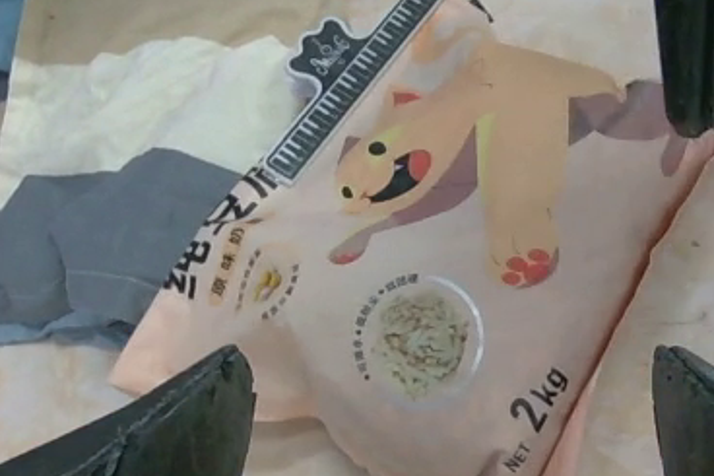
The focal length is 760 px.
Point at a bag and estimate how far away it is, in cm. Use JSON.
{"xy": [423, 269], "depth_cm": 29.9}
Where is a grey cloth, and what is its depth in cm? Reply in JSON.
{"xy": [70, 261], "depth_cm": 39.2}
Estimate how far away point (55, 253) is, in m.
0.426
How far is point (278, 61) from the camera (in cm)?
46.0
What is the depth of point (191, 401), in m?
0.115
